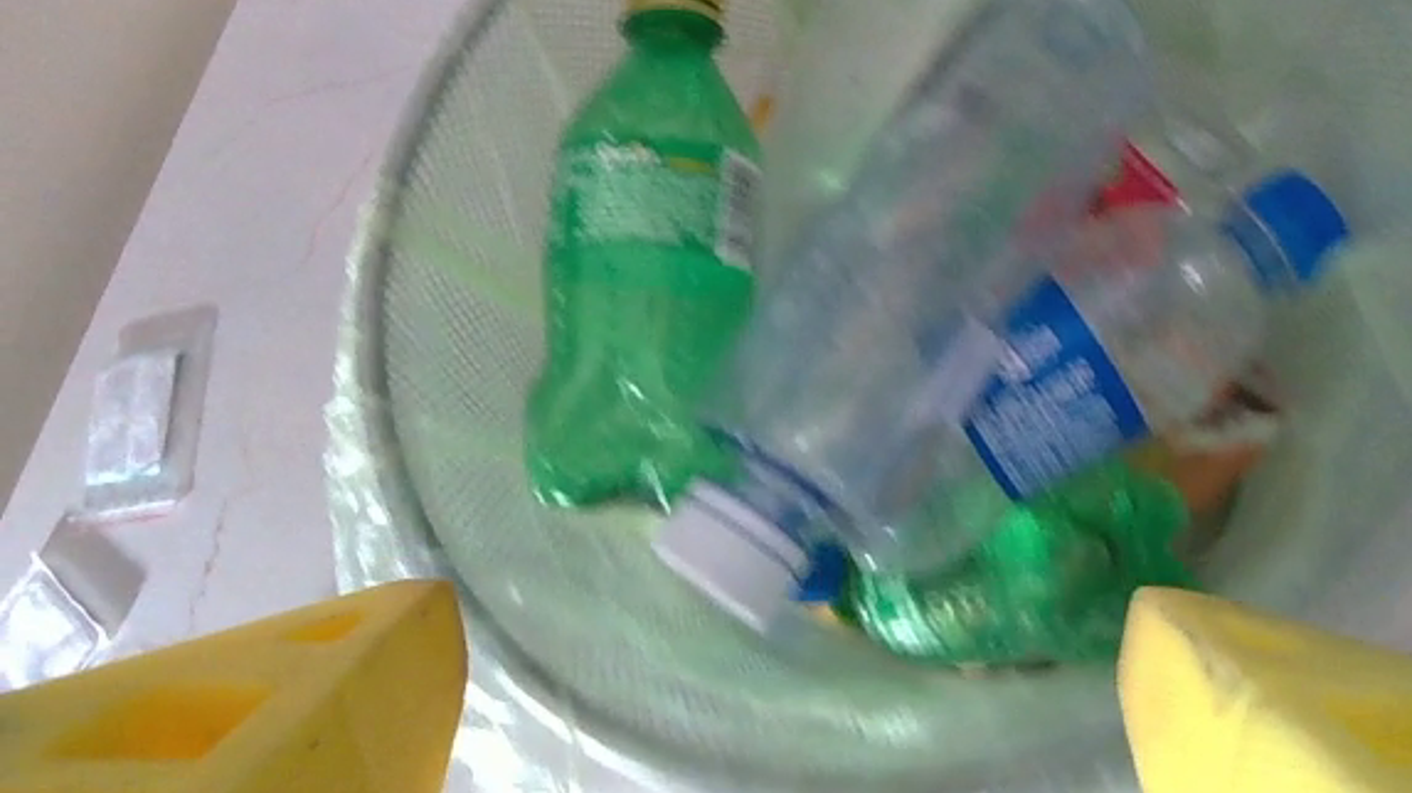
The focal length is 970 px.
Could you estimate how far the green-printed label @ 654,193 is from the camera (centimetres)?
25.1 cm.
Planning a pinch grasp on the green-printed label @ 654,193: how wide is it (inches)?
1.1 in.
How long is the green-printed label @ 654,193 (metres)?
0.055 m.
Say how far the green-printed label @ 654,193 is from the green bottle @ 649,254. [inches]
0.6 in.
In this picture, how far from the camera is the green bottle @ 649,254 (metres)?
0.248 m.
